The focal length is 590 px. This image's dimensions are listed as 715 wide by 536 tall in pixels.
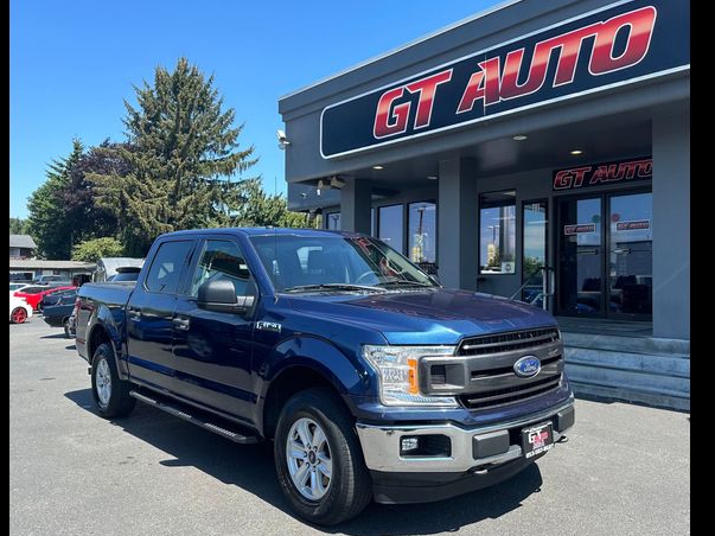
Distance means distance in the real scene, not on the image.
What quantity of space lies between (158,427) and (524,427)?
4.21 m

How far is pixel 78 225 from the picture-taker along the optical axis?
57.0 m

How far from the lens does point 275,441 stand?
4.16 m

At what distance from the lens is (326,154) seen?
12.6 metres

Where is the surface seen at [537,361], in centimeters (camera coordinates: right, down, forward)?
(122, 63, 399)

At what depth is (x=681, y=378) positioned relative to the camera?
726 centimetres

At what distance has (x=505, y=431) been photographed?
3.60 metres

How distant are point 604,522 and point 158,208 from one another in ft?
134

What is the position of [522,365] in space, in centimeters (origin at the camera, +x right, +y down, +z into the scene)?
(108, 64, 386)

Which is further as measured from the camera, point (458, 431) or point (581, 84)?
point (581, 84)

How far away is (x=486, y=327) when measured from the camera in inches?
146

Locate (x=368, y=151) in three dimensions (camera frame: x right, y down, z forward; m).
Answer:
(0.21, -2.34, 11.75)

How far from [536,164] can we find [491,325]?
9.15 m

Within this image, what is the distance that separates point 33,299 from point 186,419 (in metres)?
25.2

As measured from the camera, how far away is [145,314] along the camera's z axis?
19.2ft

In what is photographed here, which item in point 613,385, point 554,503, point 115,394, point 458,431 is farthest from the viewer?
point 613,385

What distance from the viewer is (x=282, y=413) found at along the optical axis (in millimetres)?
4099

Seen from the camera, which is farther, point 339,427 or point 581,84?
point 581,84

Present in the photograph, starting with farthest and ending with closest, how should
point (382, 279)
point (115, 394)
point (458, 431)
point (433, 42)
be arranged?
point (433, 42), point (115, 394), point (382, 279), point (458, 431)

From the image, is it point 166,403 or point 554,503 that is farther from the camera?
point 166,403

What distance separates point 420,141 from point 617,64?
3.83 meters

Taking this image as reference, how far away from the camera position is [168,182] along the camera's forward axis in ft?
139

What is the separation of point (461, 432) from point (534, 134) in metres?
7.08
